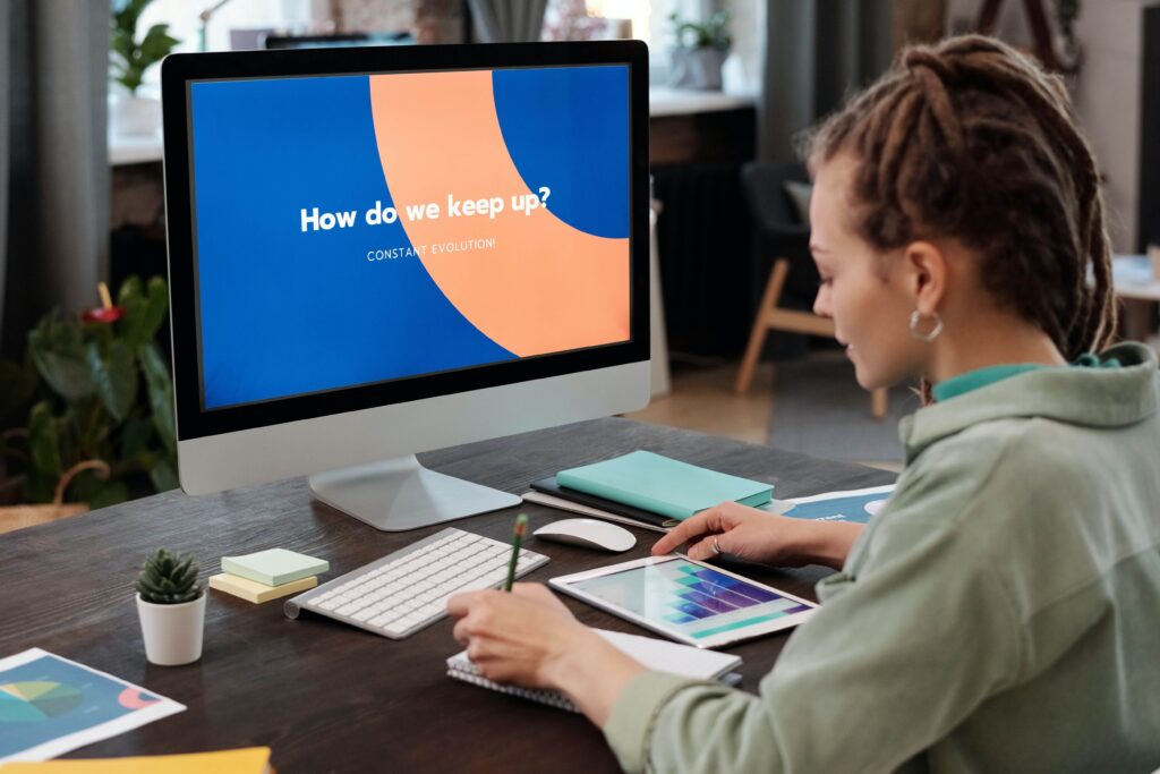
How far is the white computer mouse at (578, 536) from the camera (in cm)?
258.5
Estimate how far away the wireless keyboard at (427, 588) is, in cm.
246.0
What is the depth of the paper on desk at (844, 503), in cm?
269.1
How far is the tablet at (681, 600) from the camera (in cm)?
242.2
